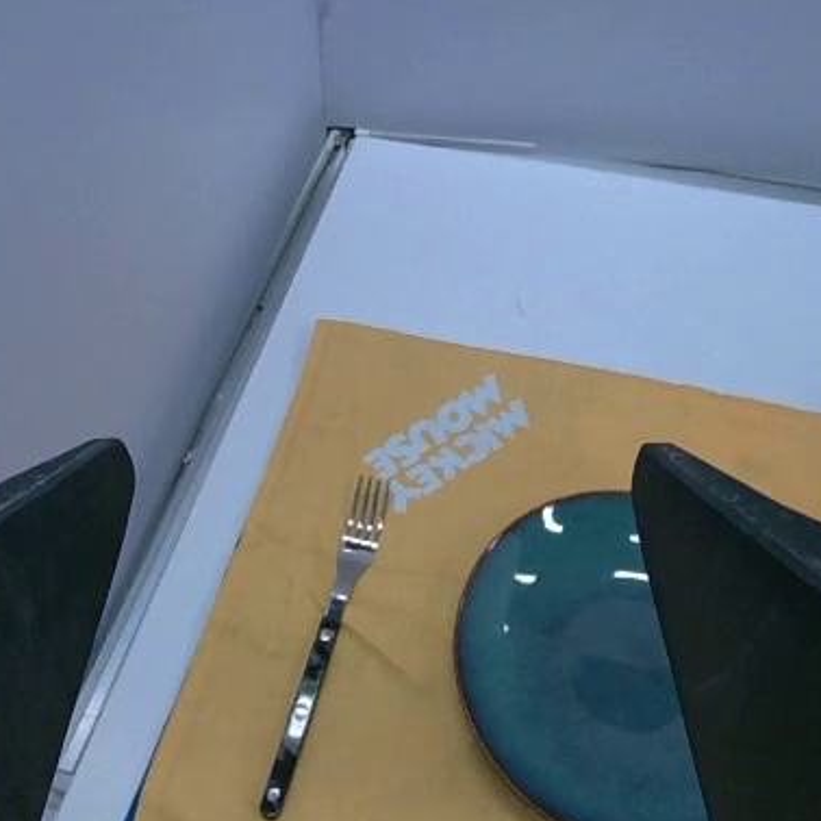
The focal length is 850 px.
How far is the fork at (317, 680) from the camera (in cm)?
52.4
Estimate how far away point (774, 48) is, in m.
0.71
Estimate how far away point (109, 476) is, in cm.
13.7
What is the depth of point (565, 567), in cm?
54.2
